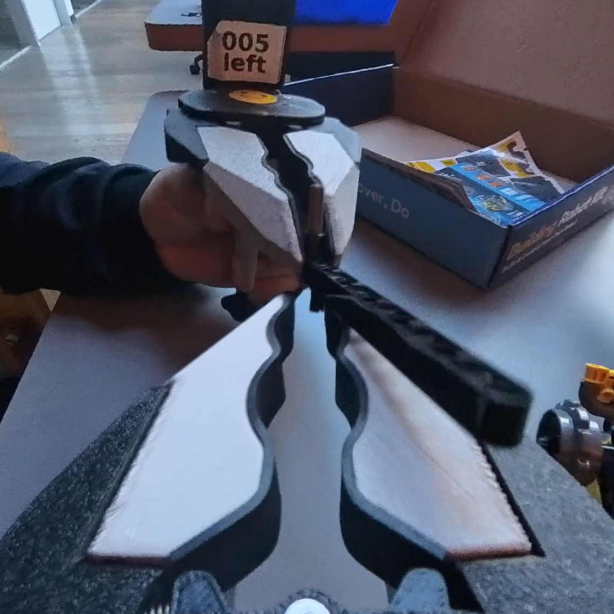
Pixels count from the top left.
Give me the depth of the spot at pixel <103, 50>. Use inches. 149.7 inches
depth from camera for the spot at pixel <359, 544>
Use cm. 6.9 centimetres
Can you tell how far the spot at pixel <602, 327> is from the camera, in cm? 30.7 centimetres
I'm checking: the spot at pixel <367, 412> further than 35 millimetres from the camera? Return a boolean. true
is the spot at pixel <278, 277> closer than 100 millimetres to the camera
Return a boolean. false
